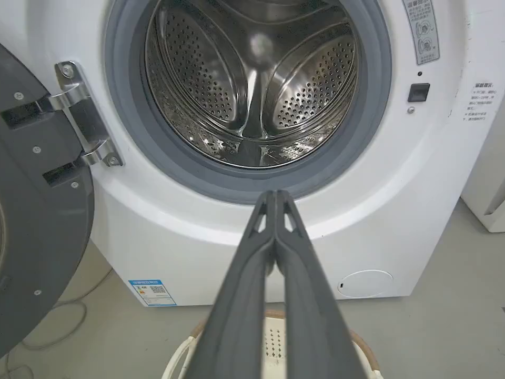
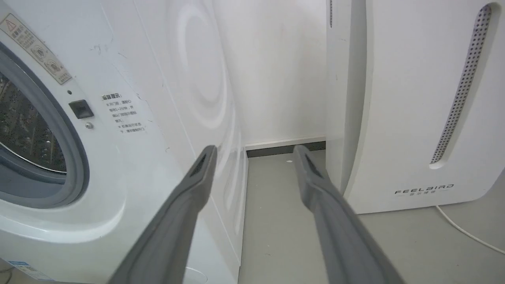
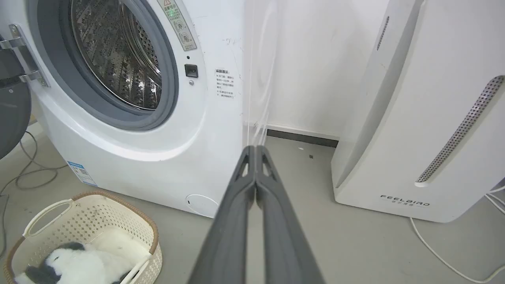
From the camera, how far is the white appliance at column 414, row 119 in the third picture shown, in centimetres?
42.8

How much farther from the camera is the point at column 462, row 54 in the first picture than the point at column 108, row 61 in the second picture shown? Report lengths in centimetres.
6.1

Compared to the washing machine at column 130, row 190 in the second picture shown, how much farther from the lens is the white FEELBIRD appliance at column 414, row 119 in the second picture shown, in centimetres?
8.6

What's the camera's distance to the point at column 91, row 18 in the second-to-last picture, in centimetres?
16.4

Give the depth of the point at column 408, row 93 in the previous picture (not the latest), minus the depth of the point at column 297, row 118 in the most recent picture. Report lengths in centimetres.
-57.4

